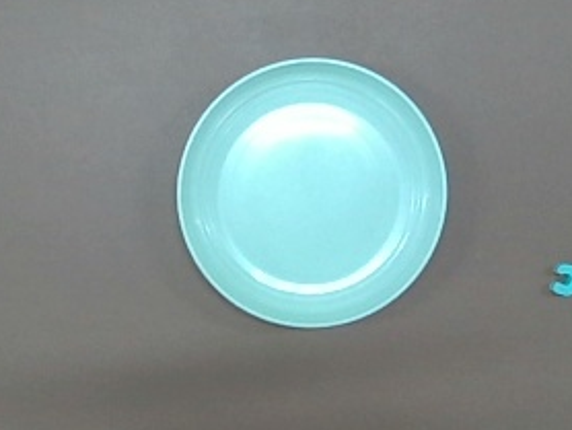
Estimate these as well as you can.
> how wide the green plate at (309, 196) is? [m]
0.196m, roughly.
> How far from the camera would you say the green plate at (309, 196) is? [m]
0.602m from the camera.
